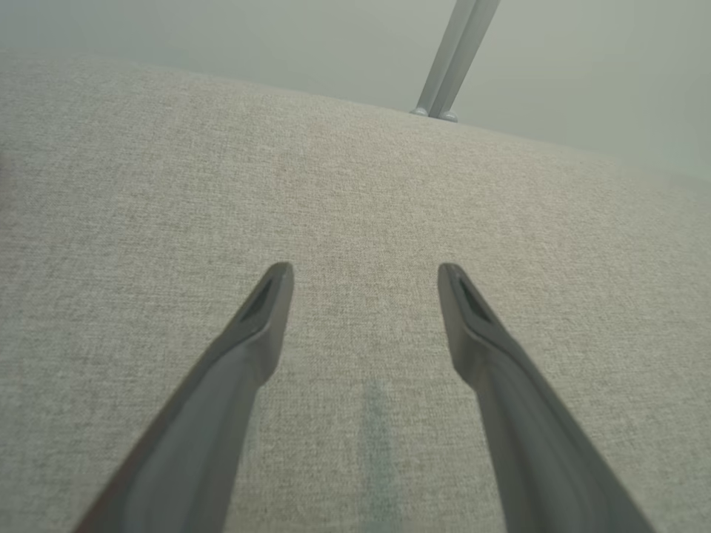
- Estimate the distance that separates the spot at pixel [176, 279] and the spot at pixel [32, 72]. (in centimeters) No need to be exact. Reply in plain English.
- The distance of the spot at pixel [176, 279] from the spot at pixel [32, 72] is about 22 centimeters.
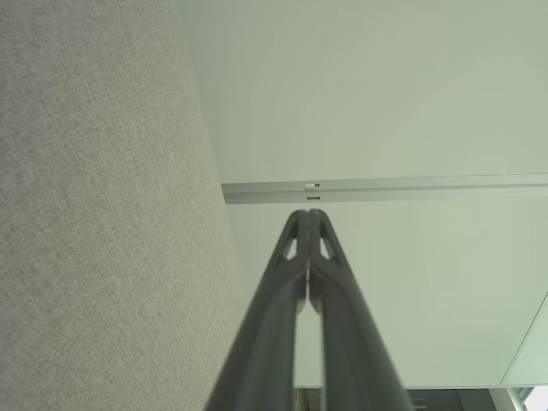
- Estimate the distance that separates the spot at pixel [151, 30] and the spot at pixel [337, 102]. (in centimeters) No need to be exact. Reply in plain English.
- The distance of the spot at pixel [151, 30] from the spot at pixel [337, 102] is about 47 centimeters.
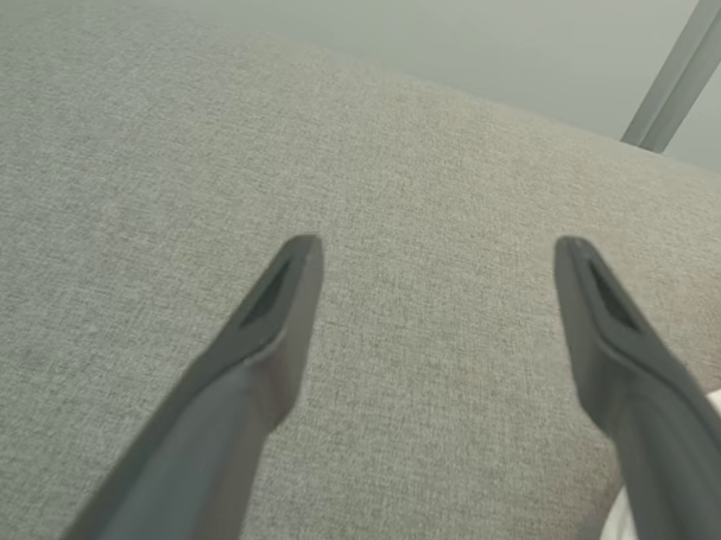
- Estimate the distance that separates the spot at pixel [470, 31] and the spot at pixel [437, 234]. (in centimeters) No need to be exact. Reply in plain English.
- The distance of the spot at pixel [470, 31] from the spot at pixel [437, 234] is about 52 centimeters.
